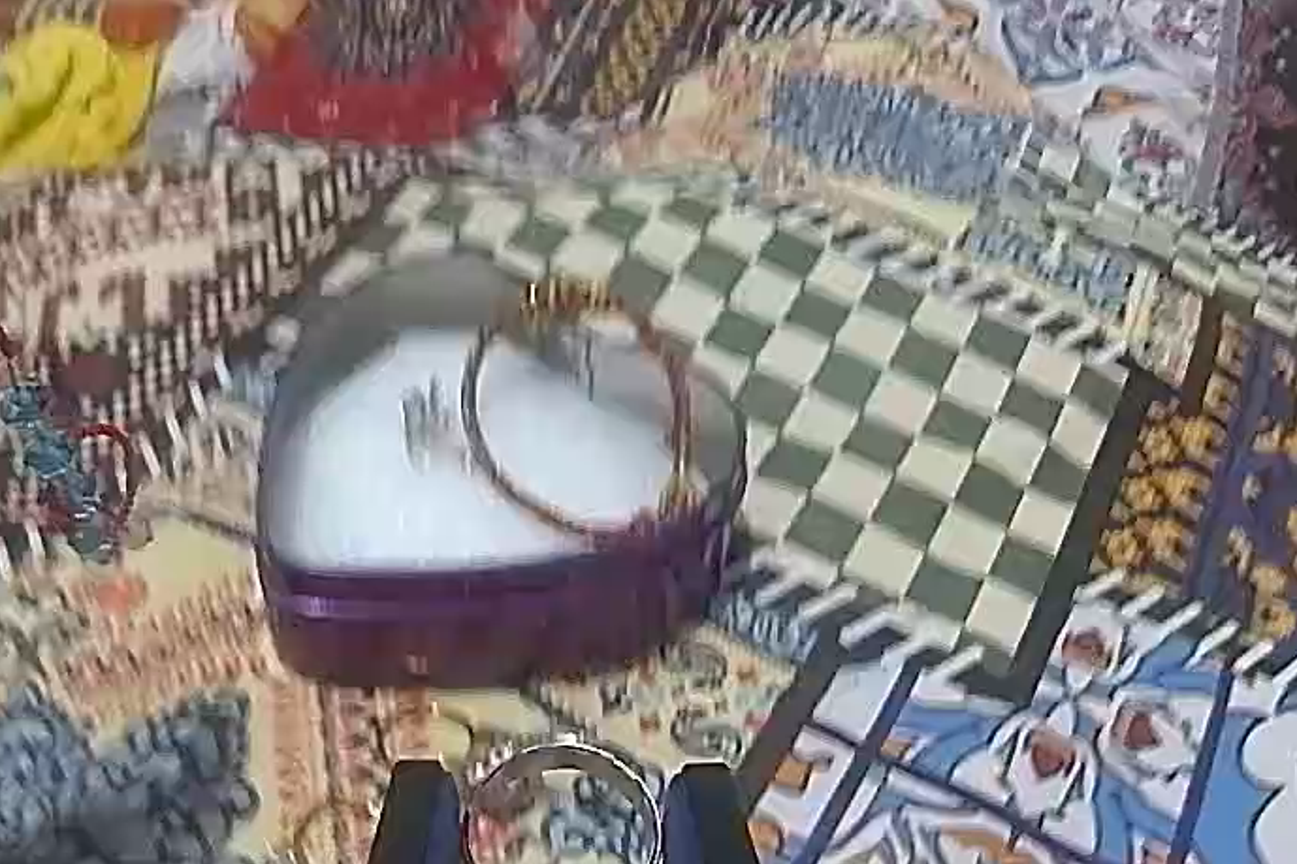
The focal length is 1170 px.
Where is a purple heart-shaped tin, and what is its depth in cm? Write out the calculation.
Position in the image: (505, 592)
Edge pixels: (256, 470), (744, 470)
Span in the image = 744 - 256 = 488 px
Actual span ≈ 9.7 cm
Distance from the camera = focal length * actual span / span in the image = 1170 * 9.7 / 488 = 23.3 cm
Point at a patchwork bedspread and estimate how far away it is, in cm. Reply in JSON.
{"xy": [1239, 592], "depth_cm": 24.1}
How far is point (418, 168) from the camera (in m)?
0.342
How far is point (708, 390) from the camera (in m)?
0.241
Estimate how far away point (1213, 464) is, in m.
0.263
